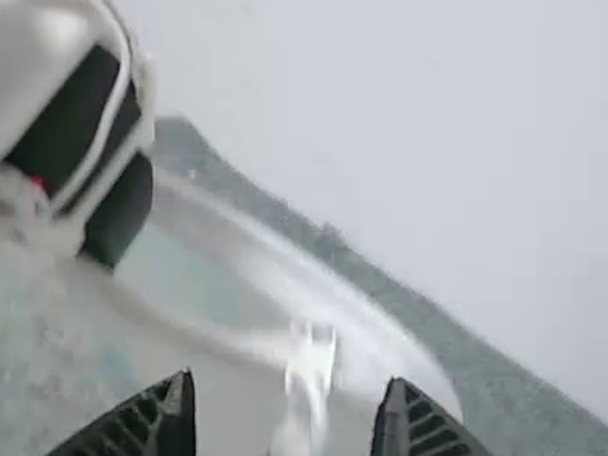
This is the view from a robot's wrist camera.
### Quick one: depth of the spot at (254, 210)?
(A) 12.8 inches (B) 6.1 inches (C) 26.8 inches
(C) 26.8 inches

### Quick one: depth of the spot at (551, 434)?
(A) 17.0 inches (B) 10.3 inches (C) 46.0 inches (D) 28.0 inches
(A) 17.0 inches

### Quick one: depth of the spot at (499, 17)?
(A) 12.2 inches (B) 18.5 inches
(B) 18.5 inches

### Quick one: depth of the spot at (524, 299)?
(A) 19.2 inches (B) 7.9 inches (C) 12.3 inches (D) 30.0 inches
(A) 19.2 inches

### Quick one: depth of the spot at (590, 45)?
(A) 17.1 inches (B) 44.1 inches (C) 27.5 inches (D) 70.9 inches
(A) 17.1 inches

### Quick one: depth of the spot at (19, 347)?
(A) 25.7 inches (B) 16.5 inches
(B) 16.5 inches

